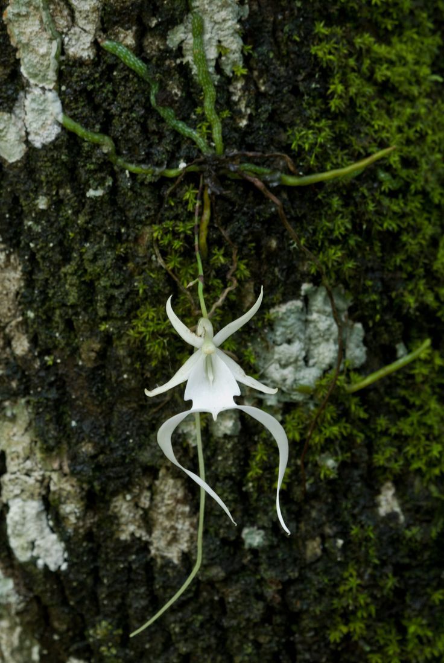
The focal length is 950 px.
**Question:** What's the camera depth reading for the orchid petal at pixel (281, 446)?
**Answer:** approximately 378 mm

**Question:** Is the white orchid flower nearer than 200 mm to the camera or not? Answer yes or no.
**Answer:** no

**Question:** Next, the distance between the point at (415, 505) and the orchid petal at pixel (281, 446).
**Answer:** approximately 125 mm

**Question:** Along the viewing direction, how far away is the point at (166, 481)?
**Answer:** approximately 452 mm

